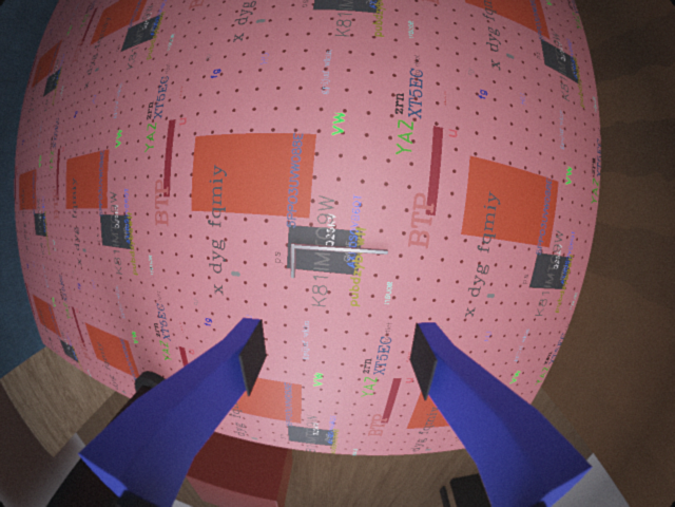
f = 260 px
Measured against the claw, the surface at (311, 268) lies left.
If you compare the hex key @ (329, 248) and the surface at (176, 181), the one nearest the gripper jaws is the hex key @ (329, 248).
Along the tool axis, the surface at (182, 6) sits beyond the tool tip by 12.0 cm.
